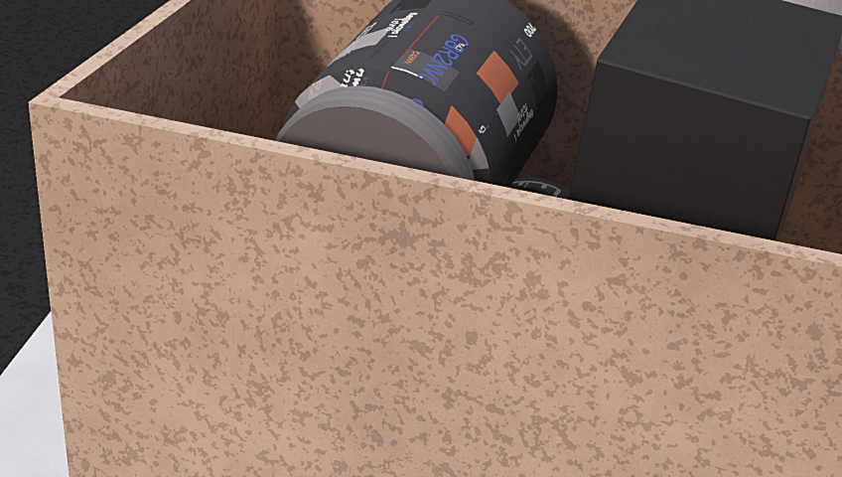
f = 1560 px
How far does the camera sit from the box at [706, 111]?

0.535 m

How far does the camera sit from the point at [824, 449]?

0.501 m

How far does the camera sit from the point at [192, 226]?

0.549 m

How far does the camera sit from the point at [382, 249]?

0.525 m

